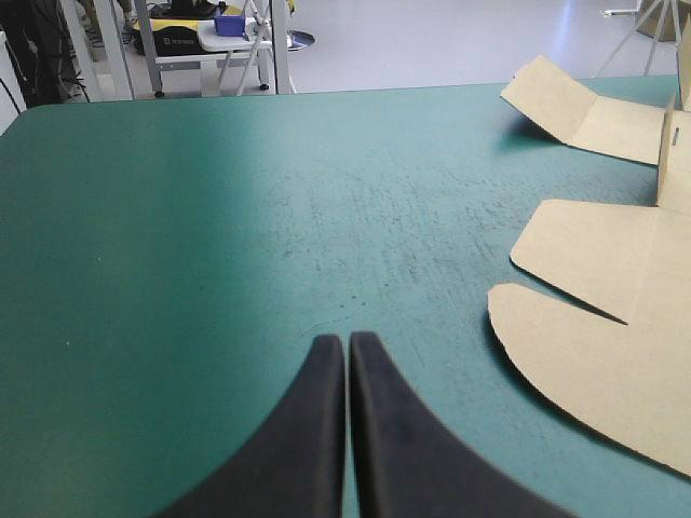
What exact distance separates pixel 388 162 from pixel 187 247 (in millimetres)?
243

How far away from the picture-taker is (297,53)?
315.6 cm

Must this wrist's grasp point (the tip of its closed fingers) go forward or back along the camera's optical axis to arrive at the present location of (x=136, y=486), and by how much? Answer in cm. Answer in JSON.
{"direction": "forward", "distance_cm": 16.9}

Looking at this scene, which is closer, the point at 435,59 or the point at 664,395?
the point at 664,395

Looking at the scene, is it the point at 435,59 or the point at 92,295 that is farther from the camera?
the point at 435,59

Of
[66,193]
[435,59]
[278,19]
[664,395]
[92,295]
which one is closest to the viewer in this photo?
[664,395]

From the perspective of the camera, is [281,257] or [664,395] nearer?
[664,395]

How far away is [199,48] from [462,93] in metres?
1.925

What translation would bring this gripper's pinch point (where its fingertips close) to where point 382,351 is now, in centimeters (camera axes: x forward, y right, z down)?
(-1.6, 0.6, -0.8)

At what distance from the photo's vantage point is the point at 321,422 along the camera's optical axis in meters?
0.081

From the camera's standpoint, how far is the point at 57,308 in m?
0.401

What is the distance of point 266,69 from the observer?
2.806m

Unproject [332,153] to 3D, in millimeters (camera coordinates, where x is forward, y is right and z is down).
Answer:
(609, -11, -90)

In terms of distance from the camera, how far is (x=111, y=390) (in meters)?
0.340

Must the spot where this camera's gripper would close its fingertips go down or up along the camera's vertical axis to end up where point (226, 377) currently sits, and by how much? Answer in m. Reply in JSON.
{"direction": "down", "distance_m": 0.063}

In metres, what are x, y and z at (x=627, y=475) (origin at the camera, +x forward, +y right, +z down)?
(0.295, 0.157, 0.133)

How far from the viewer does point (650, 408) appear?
1.086 feet

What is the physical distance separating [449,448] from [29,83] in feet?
7.594

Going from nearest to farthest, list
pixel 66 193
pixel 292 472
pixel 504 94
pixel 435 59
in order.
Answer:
pixel 292 472 < pixel 66 193 < pixel 504 94 < pixel 435 59

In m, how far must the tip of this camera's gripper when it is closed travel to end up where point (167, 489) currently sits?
0.220

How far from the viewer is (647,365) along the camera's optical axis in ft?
1.178

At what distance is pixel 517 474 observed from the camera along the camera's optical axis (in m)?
0.296

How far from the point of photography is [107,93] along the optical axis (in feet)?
7.632

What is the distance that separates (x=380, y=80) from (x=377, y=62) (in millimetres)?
271

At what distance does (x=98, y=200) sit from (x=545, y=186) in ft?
1.470

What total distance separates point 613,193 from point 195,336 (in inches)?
16.71

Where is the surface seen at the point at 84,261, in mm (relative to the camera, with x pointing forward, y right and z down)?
(447, -213, 25)
